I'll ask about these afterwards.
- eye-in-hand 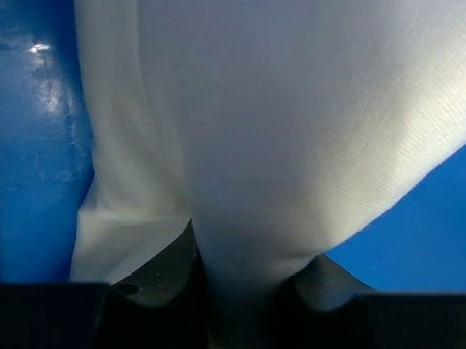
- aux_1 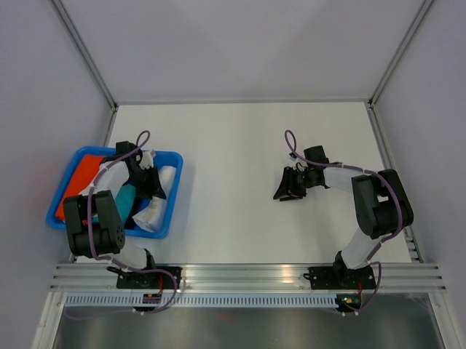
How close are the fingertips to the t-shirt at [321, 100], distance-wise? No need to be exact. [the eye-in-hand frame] About 0.08 m
